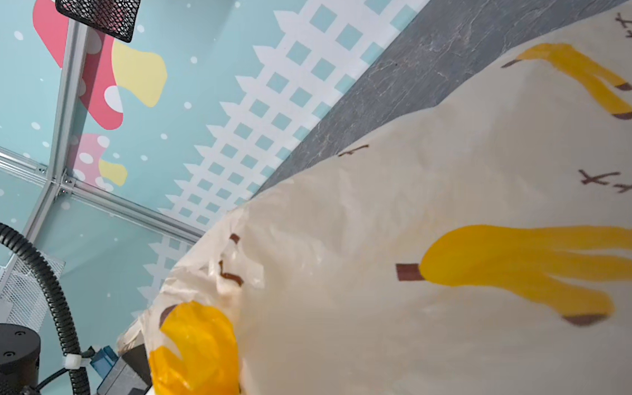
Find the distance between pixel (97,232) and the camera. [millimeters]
approximately 800 mm
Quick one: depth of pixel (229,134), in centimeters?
approximately 75 cm
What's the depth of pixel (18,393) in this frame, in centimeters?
approximately 18 cm
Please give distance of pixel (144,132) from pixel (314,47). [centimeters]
approximately 37 cm
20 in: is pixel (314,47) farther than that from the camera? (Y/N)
Y
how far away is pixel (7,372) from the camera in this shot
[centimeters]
approximately 18 cm
